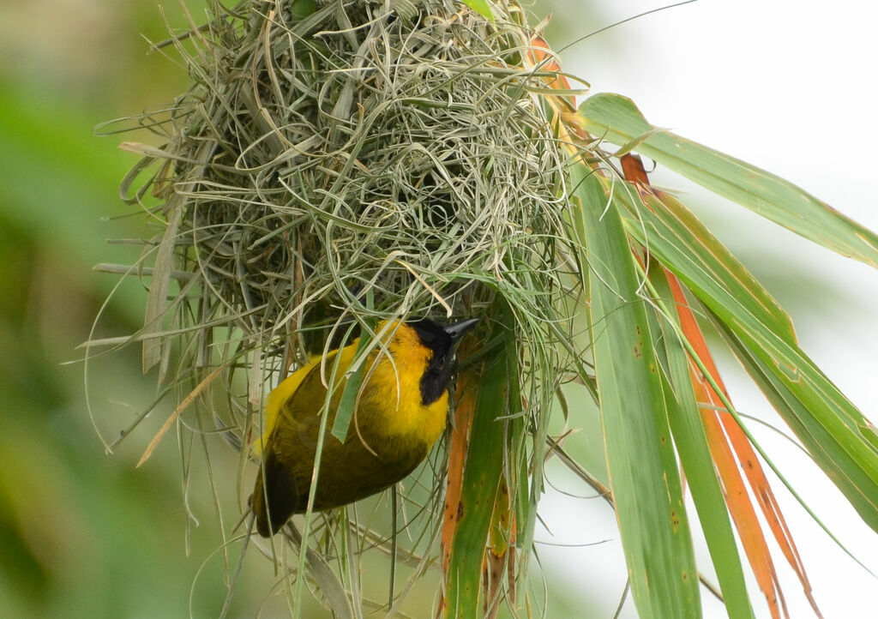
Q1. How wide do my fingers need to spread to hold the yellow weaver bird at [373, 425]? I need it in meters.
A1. 0.061

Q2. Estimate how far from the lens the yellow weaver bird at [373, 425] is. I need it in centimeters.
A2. 50.1

